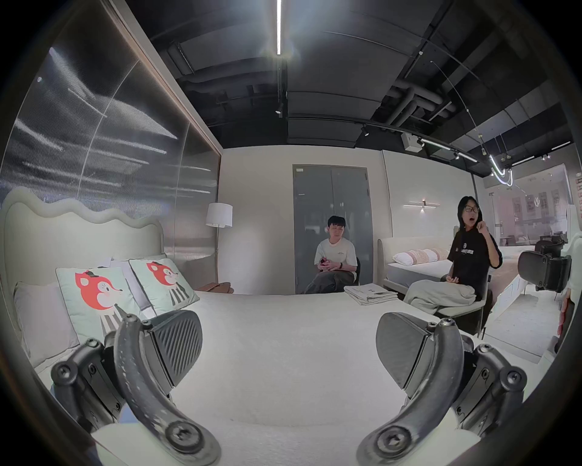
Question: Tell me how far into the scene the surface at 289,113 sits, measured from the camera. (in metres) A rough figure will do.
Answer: 2.1 m

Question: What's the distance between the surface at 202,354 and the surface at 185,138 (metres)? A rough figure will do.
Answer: 2.3 m

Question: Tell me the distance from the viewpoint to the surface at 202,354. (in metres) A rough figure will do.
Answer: 0.5 m

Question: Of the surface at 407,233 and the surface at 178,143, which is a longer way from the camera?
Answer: The surface at 407,233

